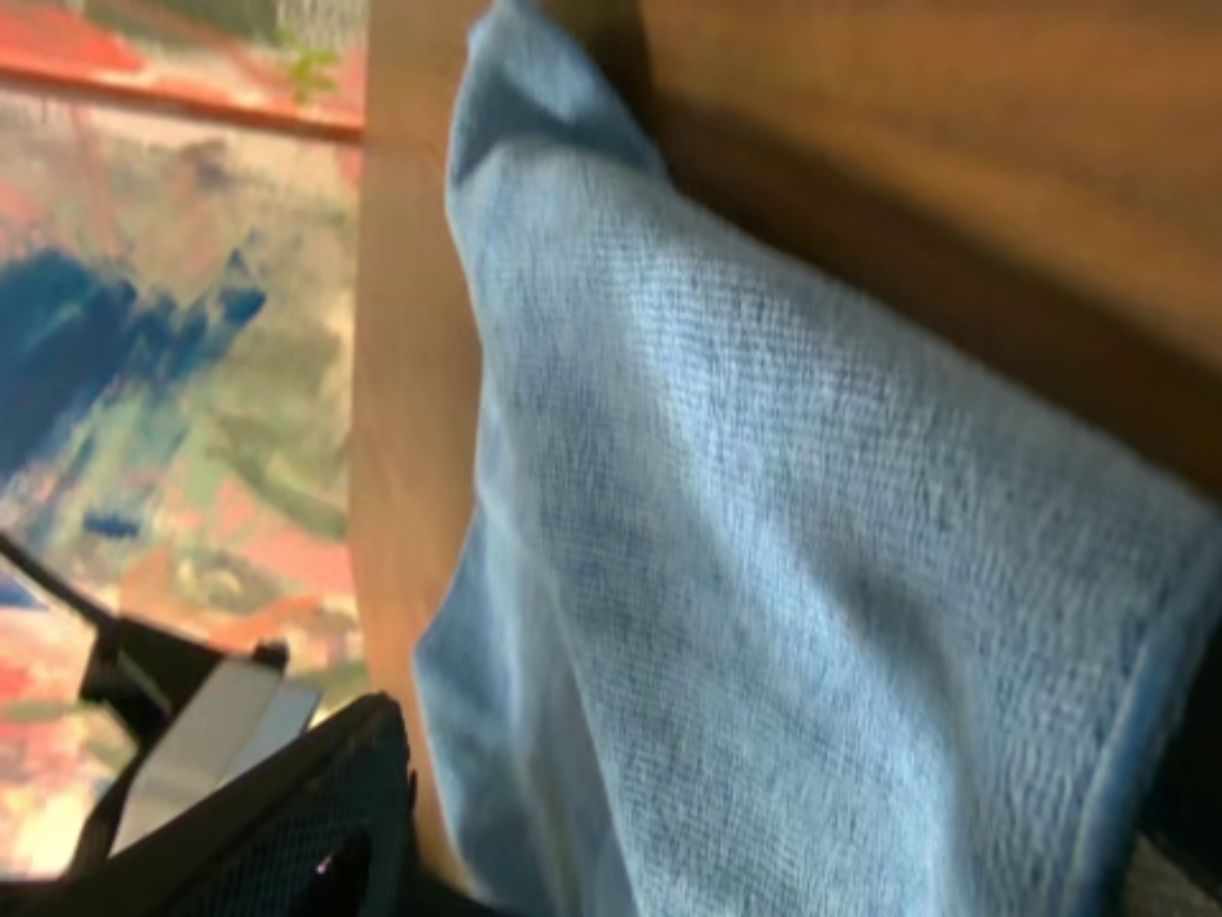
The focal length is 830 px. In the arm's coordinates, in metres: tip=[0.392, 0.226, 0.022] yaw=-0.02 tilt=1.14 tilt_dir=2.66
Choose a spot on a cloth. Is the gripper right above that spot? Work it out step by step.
Cloth: at (808, 653)
Going straight down, the gripper lands at: (850, 727)
Offset right in the image ≈ -0.006 m
Offset up in the image ≈ 0.008 m
Image right, in the arm's axes = (cos(yaw), sin(yaw)) = (cos(-0.02), sin(-0.02)) = (1.000, -0.020)
Image up, in the arm's axes = (-sin(yaw), cos(yaw)) = (0.020, 1.000)
Move = offset right * image right + offset up * image up = -0.006 * (1.000, -0.020) + 0.008 * (0.020, 1.000) = (-0.006, 0.008) m
New position = tip + move = (0.392, 0.226) + (-0.006, 0.008) = (0.386, 0.234) m
Length of the move = sqrt((-0.006)^2 + 0.008^2) = 0.010 m
Lined up (within 0.02 m)? 0.010 < 0.02, so yes
